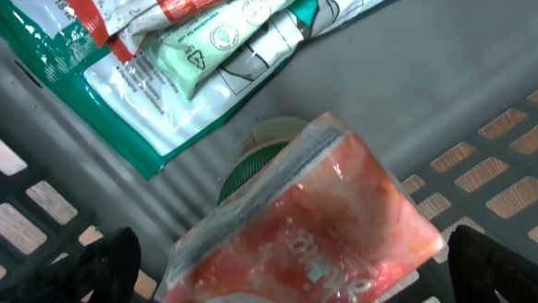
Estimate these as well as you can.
- the packet @ (317, 236) lateral offset: right by 0.7 cm
